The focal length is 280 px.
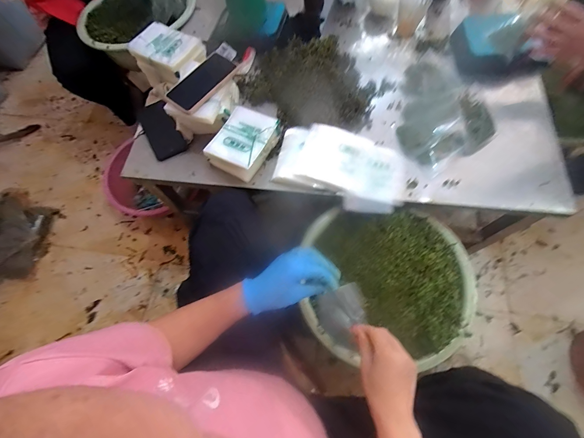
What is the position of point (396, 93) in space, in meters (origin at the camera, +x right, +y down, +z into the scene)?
(0.275, -0.329, 0.735)

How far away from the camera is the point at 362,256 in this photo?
605mm

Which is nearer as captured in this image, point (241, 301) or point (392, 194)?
point (241, 301)

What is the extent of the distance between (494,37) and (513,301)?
0.806 metres

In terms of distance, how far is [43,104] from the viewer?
145.4 cm

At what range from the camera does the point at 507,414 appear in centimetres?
37.9

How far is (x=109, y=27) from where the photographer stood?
98.7 cm

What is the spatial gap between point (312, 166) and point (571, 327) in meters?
1.001

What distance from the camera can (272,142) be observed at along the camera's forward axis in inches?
25.48

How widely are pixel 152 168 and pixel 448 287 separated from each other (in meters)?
0.748

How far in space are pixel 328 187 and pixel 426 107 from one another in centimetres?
31.0

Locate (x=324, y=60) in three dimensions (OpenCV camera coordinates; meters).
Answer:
(0.086, -0.421, 0.742)

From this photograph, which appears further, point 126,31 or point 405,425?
point 126,31

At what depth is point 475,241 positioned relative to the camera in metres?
0.803

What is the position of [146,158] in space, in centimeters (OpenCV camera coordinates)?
(-37.4, -15.5, 72.2)

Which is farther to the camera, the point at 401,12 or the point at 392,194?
the point at 401,12

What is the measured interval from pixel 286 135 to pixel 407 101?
1.068 feet

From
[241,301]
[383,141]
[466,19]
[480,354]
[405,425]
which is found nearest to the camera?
[405,425]

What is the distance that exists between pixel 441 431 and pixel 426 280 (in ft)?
0.822

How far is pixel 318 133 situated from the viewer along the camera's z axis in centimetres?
65.4

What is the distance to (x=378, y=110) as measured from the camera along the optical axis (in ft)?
2.327

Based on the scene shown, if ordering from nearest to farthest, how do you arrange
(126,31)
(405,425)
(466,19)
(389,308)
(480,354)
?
(405,425)
(389,308)
(466,19)
(480,354)
(126,31)

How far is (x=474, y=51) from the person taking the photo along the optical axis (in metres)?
0.730
